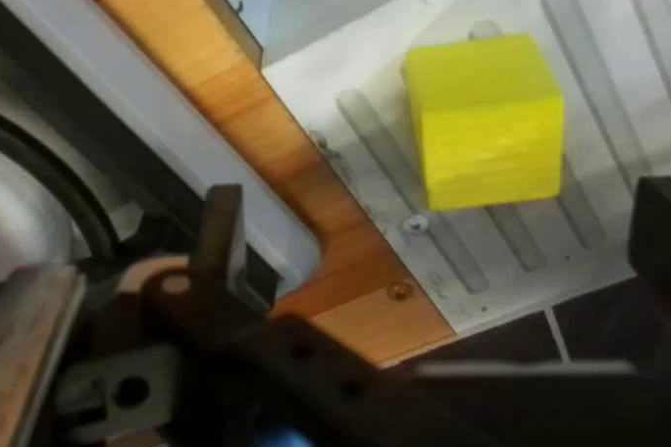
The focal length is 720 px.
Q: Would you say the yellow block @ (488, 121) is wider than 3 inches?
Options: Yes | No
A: No
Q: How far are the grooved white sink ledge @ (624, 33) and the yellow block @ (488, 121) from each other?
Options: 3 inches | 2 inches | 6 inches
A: 2 inches
